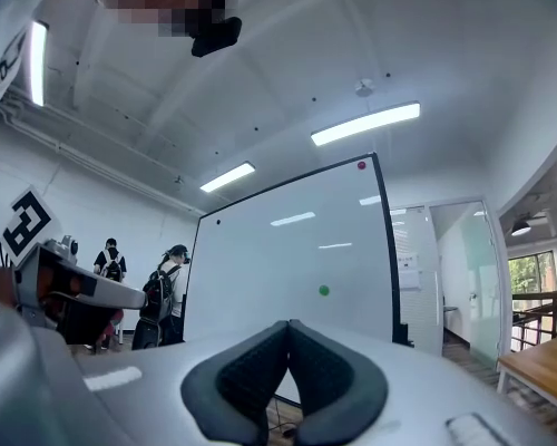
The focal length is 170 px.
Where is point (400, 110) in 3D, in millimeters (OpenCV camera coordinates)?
(1174, -1132, 1269)

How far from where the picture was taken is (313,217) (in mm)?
605

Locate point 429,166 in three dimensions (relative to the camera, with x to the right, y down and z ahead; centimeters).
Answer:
(257.4, -102.7, 222.9)

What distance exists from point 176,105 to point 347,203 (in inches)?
121.43

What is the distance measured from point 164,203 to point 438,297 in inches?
208.72

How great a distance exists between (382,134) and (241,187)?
10.336ft

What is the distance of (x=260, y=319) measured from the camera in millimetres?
594

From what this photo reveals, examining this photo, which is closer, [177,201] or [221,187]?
[177,201]

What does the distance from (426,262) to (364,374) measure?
2640mm

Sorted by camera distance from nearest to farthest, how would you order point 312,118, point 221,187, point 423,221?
1. point 423,221
2. point 312,118
3. point 221,187

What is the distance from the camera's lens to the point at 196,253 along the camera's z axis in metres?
1.073

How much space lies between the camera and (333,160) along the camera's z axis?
9.882ft

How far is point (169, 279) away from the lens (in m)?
1.410

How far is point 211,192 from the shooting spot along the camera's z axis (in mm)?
3887

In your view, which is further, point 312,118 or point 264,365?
point 312,118

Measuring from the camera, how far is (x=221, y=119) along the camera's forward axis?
253.7 cm

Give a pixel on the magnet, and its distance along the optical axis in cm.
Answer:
[322,290], 49.2 cm

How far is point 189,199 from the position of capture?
153.15 inches
